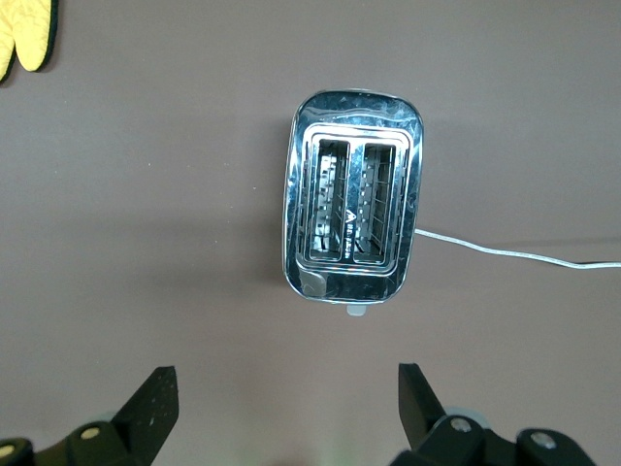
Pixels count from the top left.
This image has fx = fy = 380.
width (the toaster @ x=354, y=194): 15.4 centimeters.
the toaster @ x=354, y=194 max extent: 24.3 centimeters.
